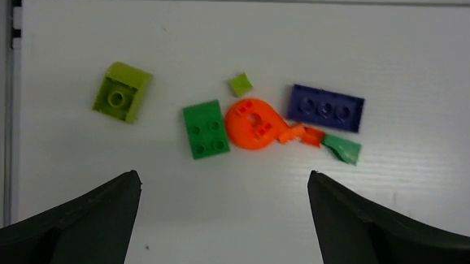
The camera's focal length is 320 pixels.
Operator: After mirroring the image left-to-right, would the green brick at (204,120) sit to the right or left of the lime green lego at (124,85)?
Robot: Left.
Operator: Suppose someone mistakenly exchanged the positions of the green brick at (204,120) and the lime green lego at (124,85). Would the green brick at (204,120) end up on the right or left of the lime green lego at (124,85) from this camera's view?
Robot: Left.
